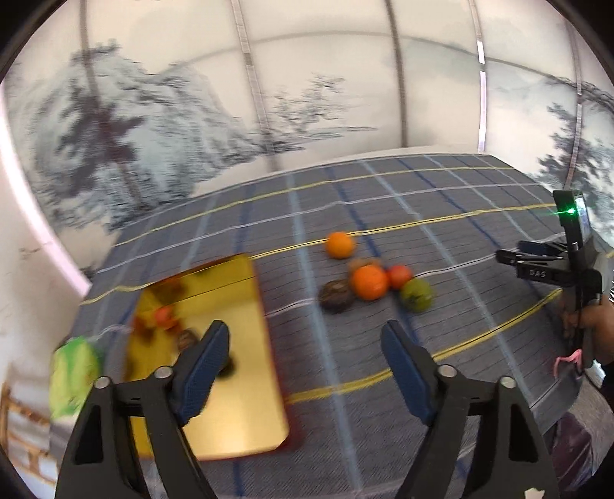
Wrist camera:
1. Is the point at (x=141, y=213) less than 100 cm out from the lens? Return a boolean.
True
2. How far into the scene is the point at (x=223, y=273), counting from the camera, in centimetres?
31 cm.
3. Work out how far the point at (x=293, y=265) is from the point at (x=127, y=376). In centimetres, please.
27 cm.
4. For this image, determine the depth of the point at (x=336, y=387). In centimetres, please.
20 cm.
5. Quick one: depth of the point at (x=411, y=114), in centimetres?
69 cm.
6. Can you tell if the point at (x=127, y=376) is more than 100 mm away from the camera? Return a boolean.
True
